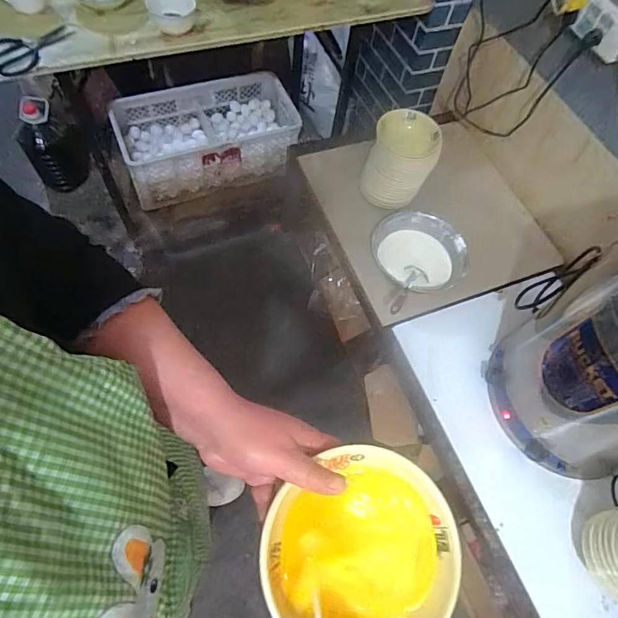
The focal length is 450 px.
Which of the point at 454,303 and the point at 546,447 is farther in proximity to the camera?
the point at 454,303

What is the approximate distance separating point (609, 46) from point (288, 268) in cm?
109.5

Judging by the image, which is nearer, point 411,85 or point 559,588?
point 559,588

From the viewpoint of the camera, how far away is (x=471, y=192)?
1.415 meters

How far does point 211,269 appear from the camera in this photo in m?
1.738

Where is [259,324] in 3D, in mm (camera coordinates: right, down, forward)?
(-185, 56, 1676)

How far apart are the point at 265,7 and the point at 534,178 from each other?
880mm

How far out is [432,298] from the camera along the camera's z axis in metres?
1.161

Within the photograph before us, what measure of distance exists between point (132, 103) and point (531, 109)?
137.1 cm

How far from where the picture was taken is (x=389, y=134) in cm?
116.1

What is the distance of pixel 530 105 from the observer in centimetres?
120.9

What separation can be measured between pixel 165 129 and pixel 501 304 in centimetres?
140.6

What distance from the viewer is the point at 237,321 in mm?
1691

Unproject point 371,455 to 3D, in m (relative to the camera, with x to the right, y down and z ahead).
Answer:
(0.054, 0.127, 0.391)

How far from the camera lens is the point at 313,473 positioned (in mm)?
355

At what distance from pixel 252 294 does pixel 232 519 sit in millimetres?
784

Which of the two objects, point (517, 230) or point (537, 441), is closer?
point (537, 441)

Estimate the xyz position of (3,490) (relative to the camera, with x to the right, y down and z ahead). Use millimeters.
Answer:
(-148, 88, 219)

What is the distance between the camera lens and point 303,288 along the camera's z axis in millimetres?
1645

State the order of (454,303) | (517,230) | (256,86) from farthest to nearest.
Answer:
(256,86) > (517,230) > (454,303)

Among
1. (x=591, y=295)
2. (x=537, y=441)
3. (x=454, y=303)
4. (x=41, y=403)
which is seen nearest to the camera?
(x=41, y=403)

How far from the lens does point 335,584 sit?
1.201 feet

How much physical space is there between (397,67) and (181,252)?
1019 mm
